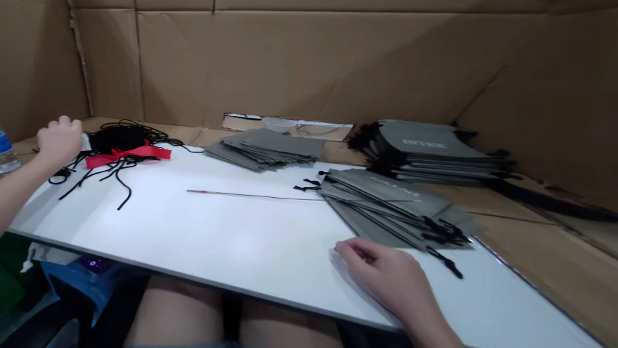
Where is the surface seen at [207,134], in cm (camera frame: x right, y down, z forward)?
(-29.5, -16.2, 66.5)

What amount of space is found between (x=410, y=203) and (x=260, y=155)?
29.6cm

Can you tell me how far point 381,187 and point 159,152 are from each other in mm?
485

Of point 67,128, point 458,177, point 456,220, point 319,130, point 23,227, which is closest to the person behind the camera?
point 23,227

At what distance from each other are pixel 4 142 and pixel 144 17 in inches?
21.78

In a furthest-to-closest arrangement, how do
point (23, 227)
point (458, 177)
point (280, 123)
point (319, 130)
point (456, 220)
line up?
1. point (319, 130)
2. point (280, 123)
3. point (458, 177)
4. point (456, 220)
5. point (23, 227)

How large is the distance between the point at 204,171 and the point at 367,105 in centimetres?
55.3

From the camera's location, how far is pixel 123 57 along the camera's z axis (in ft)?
1.577

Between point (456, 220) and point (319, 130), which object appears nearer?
point (456, 220)

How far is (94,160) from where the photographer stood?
0.367m

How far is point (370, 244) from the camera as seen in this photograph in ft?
1.199

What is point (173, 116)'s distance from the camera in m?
0.647

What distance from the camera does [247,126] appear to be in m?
0.774

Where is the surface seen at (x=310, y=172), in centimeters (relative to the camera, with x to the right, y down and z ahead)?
(0.2, -0.5, 61.4)

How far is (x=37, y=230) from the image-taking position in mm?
212

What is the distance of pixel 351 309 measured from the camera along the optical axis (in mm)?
328

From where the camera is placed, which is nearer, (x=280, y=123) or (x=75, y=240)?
(x=75, y=240)

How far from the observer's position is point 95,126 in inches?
20.24

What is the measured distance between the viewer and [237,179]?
1.622 feet

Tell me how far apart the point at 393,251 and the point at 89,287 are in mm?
665

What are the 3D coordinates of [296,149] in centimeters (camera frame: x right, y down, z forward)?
(-2.6, -8.2, 62.4)

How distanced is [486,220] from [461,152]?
9.43 inches

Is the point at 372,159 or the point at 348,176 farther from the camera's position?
the point at 372,159
